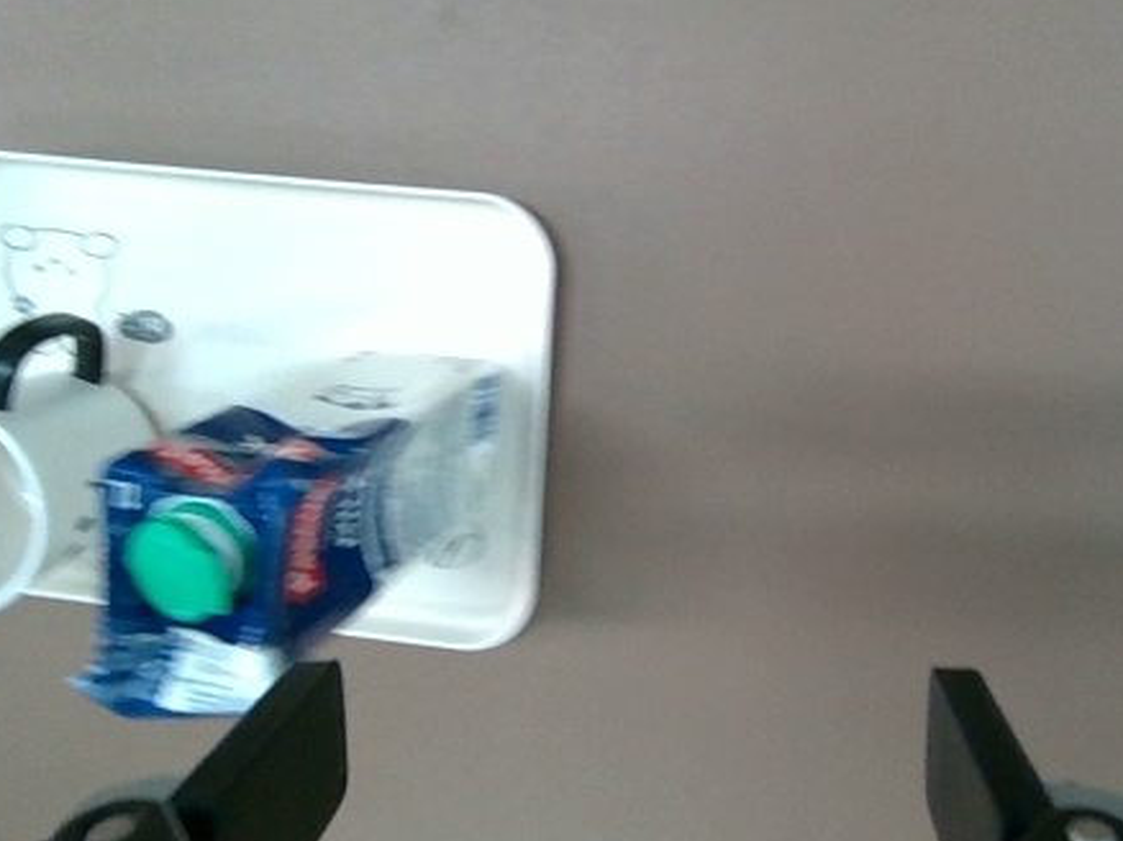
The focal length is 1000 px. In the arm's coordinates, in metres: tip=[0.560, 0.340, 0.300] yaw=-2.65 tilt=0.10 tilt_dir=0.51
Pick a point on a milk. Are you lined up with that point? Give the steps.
Milk: pixel (247, 544)
Spot straight below the gripper: (746, 386)
Offset right in the picture ≈ -0.132 m
Offset up in the picture ≈ -0.014 m
Picture right, in the arm's axes = (cos(yaw), sin(yaw)) = (cos(-2.65), sin(-2.65)) = (-0.882, -0.472)
Picture up, in the arm's axes = (-sin(yaw), cos(yaw)) = (0.472, -0.882)
Move = offset right × picture right + offset up × picture up = -0.132 × (-0.882, -0.472) + (-0.014) × (0.472, -0.882) = (0.110, 0.075) m
New position = tip + move = (0.560, 0.340) + (0.110, 0.075) = (0.670, 0.415) m
Length of the move = √(0.110² + 0.075²) = 0.133 m
Lined up (within 0.02 m)? 0.133 ≥ 0.02, so no
